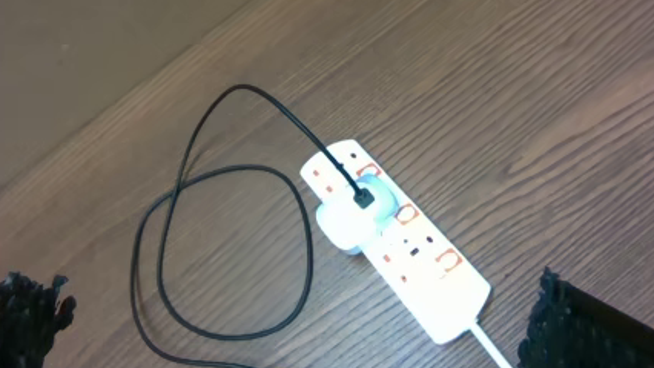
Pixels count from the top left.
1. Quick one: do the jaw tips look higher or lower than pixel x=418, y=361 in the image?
higher
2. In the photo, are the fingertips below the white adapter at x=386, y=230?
yes
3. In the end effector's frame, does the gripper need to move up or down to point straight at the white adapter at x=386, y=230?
down
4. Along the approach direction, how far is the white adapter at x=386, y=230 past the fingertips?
roughly 0.29 metres
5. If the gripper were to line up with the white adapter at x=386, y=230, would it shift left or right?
right
